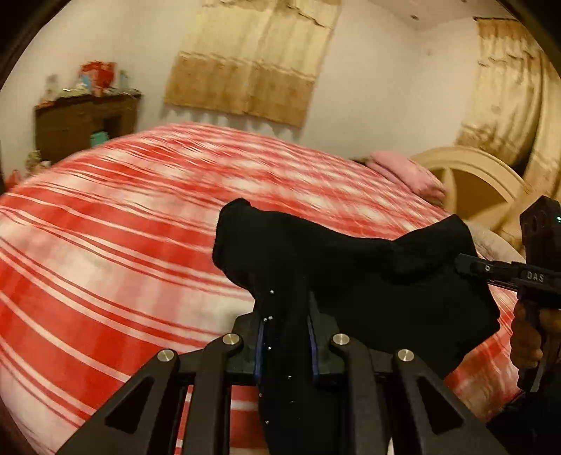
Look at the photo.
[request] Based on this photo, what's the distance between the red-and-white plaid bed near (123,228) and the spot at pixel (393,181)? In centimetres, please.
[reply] About 149.7 centimetres
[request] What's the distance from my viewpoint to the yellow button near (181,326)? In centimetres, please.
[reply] Yellow button not found
